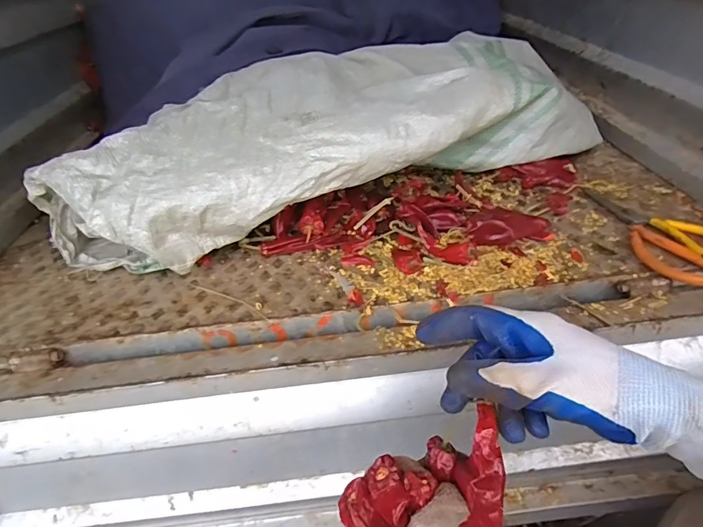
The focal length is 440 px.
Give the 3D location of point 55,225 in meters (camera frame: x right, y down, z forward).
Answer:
(-0.354, -0.045, 0.527)

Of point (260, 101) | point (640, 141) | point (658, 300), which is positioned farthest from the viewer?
point (640, 141)

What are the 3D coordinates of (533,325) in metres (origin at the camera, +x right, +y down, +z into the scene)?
(0.113, 0.038, 0.272)

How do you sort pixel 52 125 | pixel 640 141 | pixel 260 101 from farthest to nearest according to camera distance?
pixel 52 125 → pixel 640 141 → pixel 260 101

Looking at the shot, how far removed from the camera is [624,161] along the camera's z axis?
60.8cm

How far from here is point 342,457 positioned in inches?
19.17

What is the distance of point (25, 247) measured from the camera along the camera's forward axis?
57.6cm

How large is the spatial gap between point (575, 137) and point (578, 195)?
8.4 centimetres

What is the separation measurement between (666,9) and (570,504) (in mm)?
604

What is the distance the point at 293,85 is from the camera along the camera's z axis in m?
0.502

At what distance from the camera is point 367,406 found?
0.436m

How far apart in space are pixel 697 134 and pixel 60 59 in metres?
0.999

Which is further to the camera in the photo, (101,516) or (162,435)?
(101,516)

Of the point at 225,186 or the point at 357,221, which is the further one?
the point at 357,221

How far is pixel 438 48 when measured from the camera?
25.09 inches

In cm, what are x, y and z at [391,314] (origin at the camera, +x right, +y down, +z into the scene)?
(3.9, 4.9, 42.8)

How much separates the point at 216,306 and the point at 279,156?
0.535ft

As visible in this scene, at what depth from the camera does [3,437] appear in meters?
0.434

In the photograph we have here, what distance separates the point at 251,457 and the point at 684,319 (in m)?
0.444

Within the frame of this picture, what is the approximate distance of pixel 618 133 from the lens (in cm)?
62.8

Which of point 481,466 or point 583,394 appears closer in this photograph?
point 583,394

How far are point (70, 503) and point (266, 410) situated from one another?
0.265 meters

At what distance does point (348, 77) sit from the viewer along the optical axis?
0.575 meters
